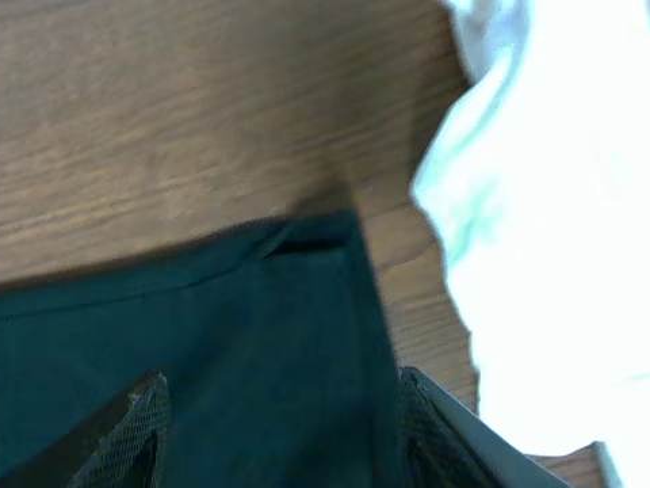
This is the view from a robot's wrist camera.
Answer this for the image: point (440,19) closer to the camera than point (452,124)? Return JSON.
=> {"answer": false}
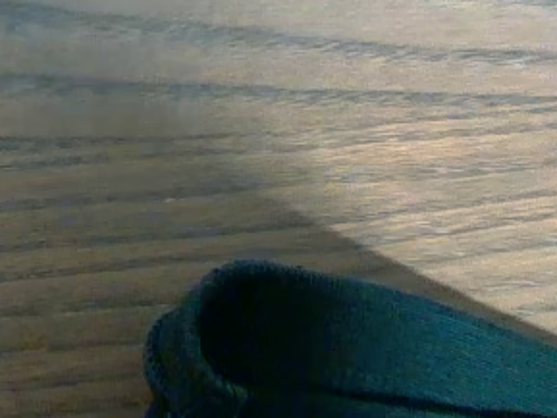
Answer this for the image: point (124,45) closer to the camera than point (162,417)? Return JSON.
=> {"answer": false}
